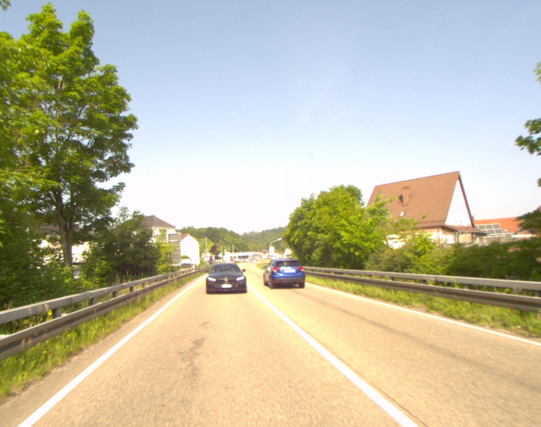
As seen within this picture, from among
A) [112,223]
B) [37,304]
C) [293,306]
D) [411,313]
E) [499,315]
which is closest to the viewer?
[37,304]

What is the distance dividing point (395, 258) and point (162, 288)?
10.6 meters

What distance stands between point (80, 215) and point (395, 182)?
4408 cm

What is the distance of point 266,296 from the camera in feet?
51.5

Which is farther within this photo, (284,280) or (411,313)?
(284,280)

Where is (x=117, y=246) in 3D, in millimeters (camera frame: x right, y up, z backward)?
(-8519, -1806, -19004)

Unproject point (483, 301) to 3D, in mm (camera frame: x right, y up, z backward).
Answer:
(4714, -2048, -8891)

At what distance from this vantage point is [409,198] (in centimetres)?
4664

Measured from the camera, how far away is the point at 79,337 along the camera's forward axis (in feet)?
21.9

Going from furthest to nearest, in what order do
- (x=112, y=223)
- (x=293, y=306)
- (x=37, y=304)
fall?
1. (x=112, y=223)
2. (x=293, y=306)
3. (x=37, y=304)

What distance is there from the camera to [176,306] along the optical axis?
41.8 ft

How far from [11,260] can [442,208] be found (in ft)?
141

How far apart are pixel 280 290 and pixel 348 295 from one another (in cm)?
305

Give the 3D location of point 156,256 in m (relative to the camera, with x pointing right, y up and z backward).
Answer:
(-6.46, -2.37, -19.50)

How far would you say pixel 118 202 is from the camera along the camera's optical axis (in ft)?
44.8

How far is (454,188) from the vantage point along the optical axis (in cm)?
4448

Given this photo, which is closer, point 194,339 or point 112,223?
point 194,339

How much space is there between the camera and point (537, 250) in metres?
10.2

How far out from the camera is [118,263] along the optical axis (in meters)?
18.5

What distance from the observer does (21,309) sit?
7.03 m

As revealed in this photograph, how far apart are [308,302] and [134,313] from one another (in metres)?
6.37

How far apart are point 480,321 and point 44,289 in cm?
1031

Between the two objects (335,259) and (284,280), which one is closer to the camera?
(284,280)
